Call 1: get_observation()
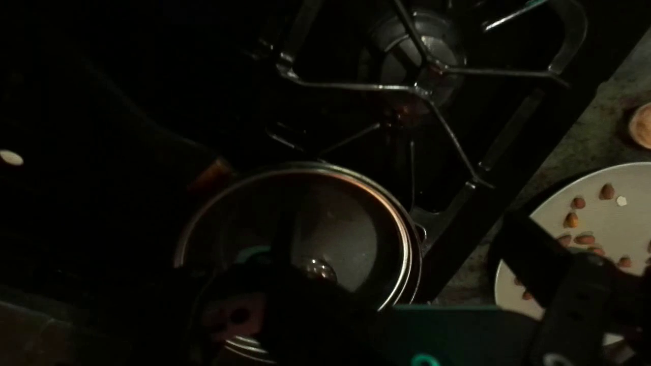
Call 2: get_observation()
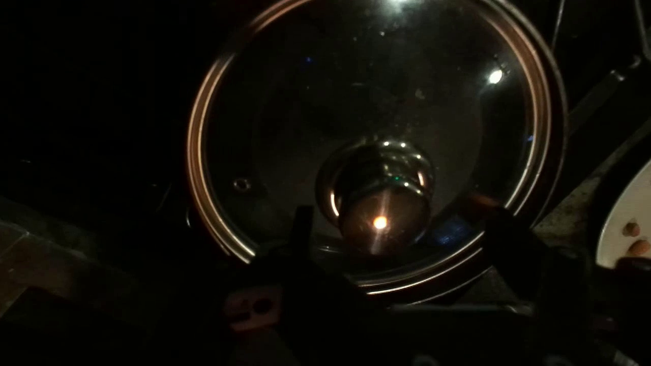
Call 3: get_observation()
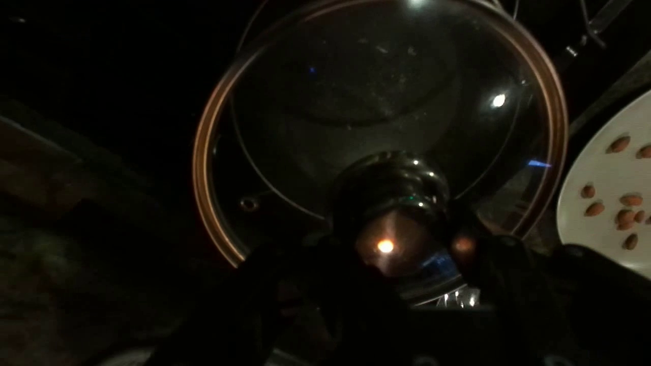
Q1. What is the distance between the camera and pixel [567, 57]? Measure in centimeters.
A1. Roughly 30.7 centimeters from the viewpoint.

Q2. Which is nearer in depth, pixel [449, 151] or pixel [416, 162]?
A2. Pixel [416, 162].

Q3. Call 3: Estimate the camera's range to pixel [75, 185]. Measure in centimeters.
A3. Pixel [75, 185] sits about 35.2 centimeters away.

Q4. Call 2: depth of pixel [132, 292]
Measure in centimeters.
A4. It's about 31.8 centimeters away.

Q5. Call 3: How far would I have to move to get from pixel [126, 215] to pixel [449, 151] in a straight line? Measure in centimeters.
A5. 30.9 centimeters or so.

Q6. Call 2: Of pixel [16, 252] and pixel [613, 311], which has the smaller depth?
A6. Pixel [613, 311], by the look of it.

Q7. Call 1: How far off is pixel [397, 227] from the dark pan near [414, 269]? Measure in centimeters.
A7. Estimated: 4.2 centimeters.

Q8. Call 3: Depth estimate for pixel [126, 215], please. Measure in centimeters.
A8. Roughly 36.2 centimeters.

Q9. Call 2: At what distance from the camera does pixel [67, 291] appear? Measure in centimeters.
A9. Pixel [67, 291] sits about 29.5 centimeters away.

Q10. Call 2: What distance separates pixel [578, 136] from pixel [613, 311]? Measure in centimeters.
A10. Approximately 20.1 centimeters.

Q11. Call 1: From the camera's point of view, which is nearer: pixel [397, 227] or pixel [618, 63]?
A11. That would be pixel [397, 227].

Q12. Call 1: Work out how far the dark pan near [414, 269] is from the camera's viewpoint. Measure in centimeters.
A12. It's 31.3 centimeters away.

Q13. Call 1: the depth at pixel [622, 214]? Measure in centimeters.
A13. It's roughly 42.1 centimeters from the lens.

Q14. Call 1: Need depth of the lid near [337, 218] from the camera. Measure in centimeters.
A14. That's 31.9 centimeters.

